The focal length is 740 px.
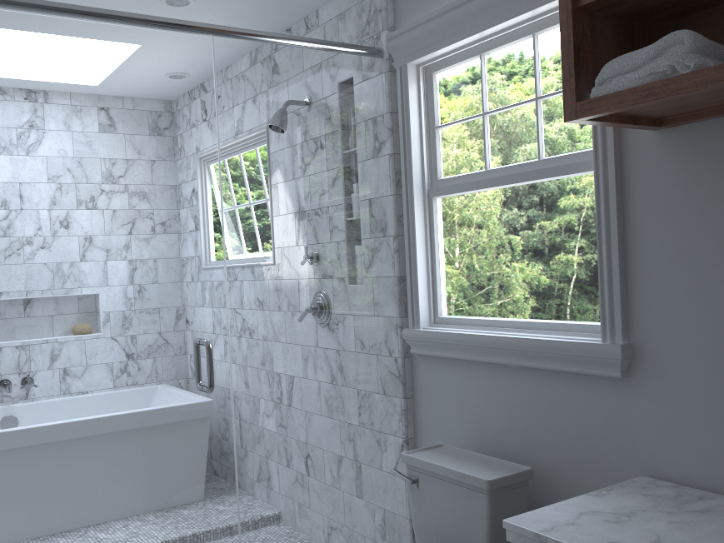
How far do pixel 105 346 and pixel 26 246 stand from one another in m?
1.09

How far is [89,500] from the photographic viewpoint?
498 centimetres

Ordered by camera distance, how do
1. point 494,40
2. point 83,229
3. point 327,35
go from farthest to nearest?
point 83,229 > point 327,35 > point 494,40

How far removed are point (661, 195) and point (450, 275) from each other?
1291cm

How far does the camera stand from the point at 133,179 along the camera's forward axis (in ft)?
22.8

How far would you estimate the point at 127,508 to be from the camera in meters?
5.11

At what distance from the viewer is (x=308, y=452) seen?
5.46 meters

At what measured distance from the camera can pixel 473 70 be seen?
1542cm

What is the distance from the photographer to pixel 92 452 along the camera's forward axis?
5.08 metres

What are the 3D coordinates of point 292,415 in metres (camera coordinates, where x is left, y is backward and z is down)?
(0.53, -5.59, 1.09)

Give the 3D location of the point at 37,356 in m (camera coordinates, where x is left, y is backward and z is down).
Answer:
(2.59, -5.84, 0.68)

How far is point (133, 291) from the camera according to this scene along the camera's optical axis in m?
6.47

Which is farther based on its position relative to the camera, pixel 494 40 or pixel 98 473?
pixel 98 473

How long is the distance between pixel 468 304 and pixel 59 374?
389 inches

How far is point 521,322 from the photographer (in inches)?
97.9

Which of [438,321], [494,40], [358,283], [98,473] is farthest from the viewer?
[358,283]

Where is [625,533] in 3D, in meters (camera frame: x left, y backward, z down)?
(-0.59, -1.64, 0.58)

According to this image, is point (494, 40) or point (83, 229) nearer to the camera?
point (494, 40)

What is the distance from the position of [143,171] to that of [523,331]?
5415 millimetres

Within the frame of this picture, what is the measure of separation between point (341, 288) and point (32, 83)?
354 cm

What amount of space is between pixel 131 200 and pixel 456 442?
499 cm

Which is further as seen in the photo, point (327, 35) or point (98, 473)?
point (98, 473)

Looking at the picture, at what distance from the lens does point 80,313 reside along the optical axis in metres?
6.24
